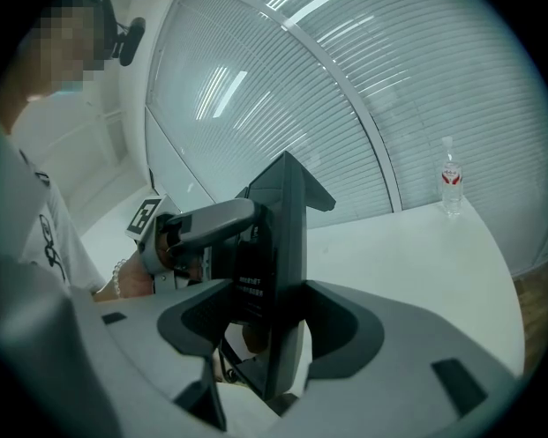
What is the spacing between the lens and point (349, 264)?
38.9 cm

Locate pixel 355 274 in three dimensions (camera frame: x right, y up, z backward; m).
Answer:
(0.245, -0.168, -0.351)

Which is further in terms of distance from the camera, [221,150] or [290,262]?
[221,150]

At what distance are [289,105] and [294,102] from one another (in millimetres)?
19

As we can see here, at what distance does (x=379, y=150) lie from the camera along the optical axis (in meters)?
0.32

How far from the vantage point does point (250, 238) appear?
0.406 feet

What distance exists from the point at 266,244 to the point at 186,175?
126.1 cm

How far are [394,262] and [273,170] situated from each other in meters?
0.42

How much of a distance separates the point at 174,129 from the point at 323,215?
117.1 cm

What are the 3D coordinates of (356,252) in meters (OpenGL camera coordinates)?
(0.280, -0.115, -0.407)

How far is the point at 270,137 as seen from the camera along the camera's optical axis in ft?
1.64

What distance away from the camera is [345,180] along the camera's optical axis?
1.522 feet

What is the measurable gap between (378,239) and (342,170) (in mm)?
276

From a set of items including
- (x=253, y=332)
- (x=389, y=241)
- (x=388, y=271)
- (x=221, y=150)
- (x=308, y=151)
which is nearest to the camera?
(x=253, y=332)

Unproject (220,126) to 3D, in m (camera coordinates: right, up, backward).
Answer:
(-0.272, 0.469, -0.567)

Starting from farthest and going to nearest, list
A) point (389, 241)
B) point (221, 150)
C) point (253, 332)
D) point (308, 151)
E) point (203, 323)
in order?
point (221, 150) → point (308, 151) → point (389, 241) → point (253, 332) → point (203, 323)

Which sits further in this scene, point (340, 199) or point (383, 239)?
point (340, 199)

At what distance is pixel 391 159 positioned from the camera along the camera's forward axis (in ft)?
1.07

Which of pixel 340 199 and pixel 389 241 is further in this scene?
pixel 340 199

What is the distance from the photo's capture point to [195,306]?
63 millimetres

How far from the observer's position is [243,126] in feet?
1.70

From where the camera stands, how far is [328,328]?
71mm

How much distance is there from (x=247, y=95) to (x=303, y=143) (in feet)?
1.00
